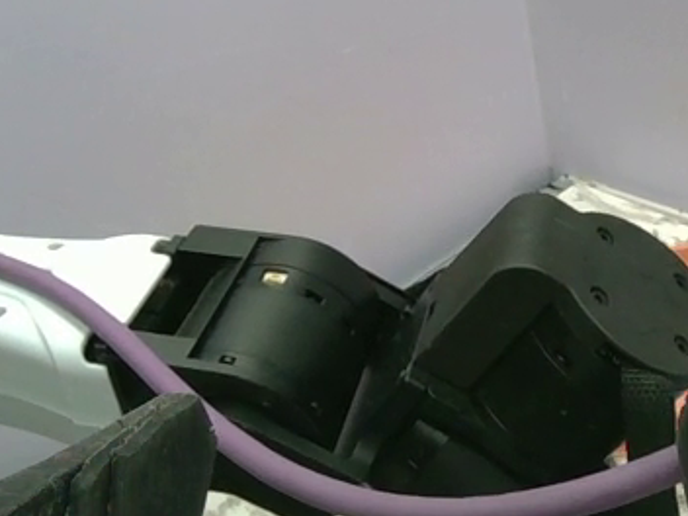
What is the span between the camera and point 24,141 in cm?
73.4

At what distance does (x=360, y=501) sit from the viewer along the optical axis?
0.204 metres

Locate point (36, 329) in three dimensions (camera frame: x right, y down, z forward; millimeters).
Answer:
(-93, 22, 277)

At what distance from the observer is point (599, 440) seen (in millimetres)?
222

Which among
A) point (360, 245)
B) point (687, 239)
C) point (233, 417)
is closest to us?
point (233, 417)

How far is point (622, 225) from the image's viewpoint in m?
0.239

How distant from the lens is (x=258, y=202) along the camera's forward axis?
872 millimetres

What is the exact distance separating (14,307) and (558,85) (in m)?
0.832

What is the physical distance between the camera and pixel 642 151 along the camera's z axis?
3.067 ft

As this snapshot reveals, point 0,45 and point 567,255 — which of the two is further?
point 0,45

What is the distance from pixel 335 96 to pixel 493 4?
0.745 feet

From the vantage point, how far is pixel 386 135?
0.932m

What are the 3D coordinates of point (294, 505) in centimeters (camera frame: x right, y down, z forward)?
(-1.4, 7.5, 25.9)

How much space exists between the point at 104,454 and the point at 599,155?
0.963 m

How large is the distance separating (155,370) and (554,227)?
0.386ft

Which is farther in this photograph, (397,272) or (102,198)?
(397,272)

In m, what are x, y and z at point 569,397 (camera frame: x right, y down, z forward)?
(0.060, 0.037, 0.218)

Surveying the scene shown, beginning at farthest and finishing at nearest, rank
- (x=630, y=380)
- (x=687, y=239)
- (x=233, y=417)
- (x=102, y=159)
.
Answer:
(x=687, y=239)
(x=102, y=159)
(x=233, y=417)
(x=630, y=380)

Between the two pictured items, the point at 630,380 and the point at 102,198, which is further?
the point at 102,198

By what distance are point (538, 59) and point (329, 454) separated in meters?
0.855

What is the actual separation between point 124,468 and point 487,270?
124 mm

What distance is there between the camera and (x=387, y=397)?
244 millimetres

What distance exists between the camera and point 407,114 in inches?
36.96
